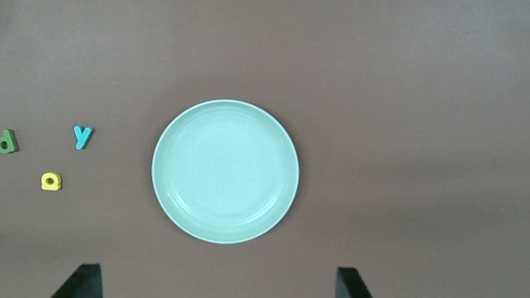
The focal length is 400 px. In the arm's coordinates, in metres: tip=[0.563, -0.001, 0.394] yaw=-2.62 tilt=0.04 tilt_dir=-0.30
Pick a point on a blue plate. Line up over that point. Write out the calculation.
Blue plate: pixel (223, 162)
Where the gripper would land: (245, 148)
Gap right in the picture ≈ -0.030 m
Gap up in the picture ≈ -0.020 m
Picture right, in the arm's axes = (cos(yaw), sin(yaw)) = (cos(-2.62), sin(-2.62)) = (-0.867, -0.498)
Picture up, in the arm's axes = (-sin(yaw), cos(yaw)) = (0.498, -0.867)
Move = gap right × picture right + gap up × picture up = -0.030 × (-0.867, -0.498) + (-0.020) × (0.498, -0.867) = (0.016, 0.032) m
Goal = tip + move = (0.563, -0.001) + (0.016, 0.032) = (0.579, 0.031) m
Length of the move = √(0.016² + 0.032²) = 0.036 m
Lined up to begin with (within 0.02 m)? 0.036 ≥ 0.02, so no
